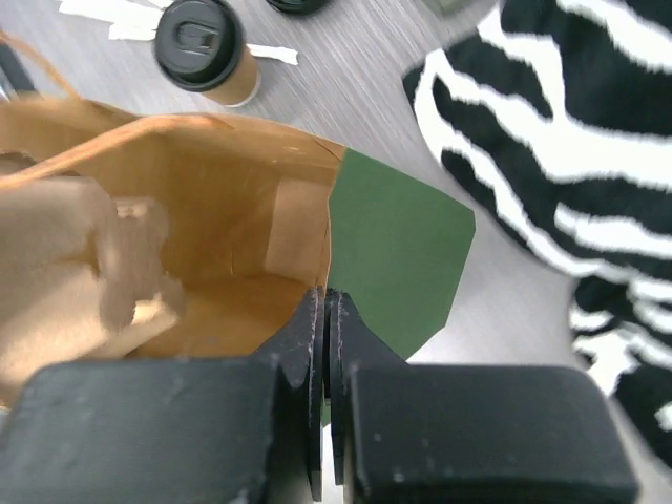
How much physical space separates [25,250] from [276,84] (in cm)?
36.9

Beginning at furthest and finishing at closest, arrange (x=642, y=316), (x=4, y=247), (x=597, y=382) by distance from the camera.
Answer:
(x=597, y=382), (x=642, y=316), (x=4, y=247)

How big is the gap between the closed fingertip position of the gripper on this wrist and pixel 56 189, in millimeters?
113

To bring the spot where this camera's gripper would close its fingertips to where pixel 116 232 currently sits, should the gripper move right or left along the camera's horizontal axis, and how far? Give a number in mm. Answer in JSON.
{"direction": "left", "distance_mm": 89}

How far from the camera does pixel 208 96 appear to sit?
16.27 inches

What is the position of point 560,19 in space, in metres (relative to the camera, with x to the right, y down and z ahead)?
(0.168, -0.175, 0.306)

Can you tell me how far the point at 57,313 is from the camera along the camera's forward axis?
0.16 metres

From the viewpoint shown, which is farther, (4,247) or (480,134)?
(480,134)

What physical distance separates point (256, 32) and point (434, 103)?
22.0 centimetres

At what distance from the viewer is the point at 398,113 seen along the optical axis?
445 millimetres

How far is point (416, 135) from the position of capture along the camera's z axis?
0.44 meters

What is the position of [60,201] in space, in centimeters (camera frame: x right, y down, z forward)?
(-10.6, -1.9, 15.5)

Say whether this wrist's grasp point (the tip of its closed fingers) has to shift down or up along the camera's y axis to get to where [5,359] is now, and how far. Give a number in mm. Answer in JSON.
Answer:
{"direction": "down", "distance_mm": 22}

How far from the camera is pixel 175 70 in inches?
14.58

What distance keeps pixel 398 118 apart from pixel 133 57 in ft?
1.07

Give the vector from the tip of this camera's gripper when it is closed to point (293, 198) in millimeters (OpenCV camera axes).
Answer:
(-40, -69, 248)

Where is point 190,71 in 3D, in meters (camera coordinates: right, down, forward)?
(-0.132, -0.162, 0.368)

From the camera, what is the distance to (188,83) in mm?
383

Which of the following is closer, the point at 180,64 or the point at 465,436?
the point at 465,436

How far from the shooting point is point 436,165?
440 millimetres

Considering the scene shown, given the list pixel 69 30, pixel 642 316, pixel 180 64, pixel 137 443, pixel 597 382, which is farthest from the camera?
pixel 69 30

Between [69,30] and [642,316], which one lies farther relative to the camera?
[69,30]

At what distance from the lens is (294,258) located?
1.315ft

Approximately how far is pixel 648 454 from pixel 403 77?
46.0 centimetres

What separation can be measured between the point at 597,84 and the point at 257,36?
1.161 feet

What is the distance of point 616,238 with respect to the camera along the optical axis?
305mm

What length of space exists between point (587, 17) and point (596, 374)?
0.33 m
